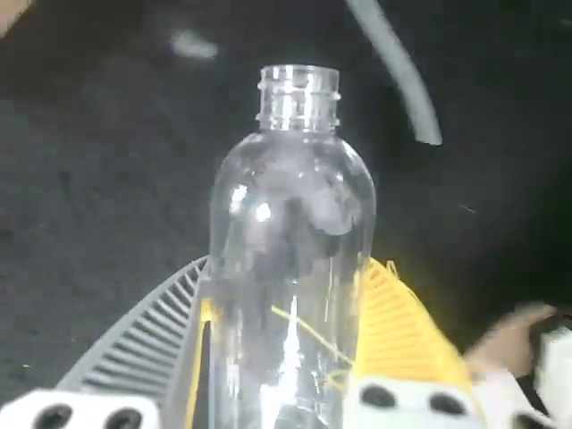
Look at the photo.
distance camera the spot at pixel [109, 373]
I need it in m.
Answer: 0.082
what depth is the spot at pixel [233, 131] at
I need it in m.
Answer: 0.161
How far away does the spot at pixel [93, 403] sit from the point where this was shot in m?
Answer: 0.072
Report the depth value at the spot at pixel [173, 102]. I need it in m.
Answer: 0.160
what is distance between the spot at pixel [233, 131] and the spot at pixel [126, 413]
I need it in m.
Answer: 0.113
